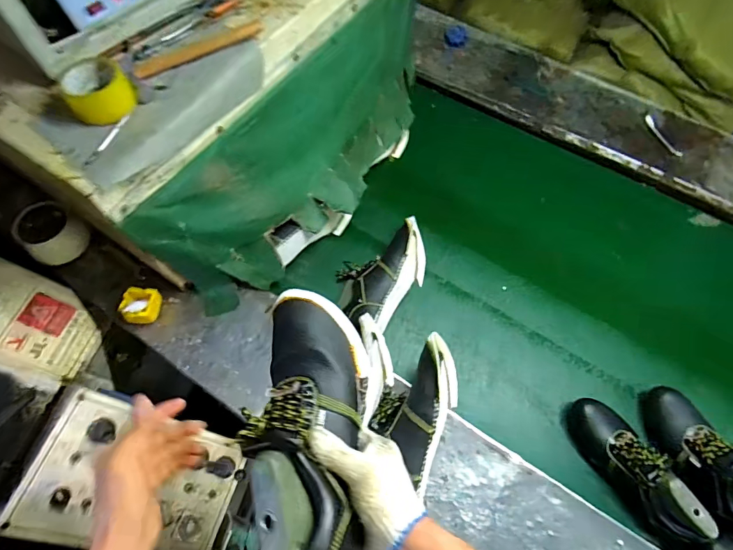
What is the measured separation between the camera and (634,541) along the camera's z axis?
0.695 m

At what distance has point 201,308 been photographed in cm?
89.1

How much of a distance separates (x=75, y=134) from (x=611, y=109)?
1.202m

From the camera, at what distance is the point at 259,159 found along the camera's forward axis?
0.813 m

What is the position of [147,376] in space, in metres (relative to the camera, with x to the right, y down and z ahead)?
(-0.724, 0.335, 1.393)

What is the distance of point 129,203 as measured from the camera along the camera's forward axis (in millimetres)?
661

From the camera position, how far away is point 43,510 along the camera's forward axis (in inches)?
25.99

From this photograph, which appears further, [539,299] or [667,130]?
[667,130]

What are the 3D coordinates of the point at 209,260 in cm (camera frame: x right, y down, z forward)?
(-31.2, -2.8, 83.6)

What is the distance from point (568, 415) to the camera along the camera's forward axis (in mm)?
844

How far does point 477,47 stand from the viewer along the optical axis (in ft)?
4.090

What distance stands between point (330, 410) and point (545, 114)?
1.016m

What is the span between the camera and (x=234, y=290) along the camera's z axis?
88.0 centimetres

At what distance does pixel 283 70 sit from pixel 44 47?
0.366 metres

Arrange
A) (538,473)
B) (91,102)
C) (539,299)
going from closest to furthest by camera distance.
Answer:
(91,102) → (538,473) → (539,299)

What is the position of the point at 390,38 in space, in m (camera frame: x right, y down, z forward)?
(0.059, -0.570, 1.017)

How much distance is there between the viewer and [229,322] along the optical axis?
33.94 inches

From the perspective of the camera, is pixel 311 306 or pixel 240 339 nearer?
pixel 311 306

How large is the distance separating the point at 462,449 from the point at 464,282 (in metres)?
0.370

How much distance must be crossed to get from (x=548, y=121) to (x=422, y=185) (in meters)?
0.376

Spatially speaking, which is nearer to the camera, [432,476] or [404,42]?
[432,476]

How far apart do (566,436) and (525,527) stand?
20.0cm

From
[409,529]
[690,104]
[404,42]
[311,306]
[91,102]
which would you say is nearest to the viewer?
[409,529]
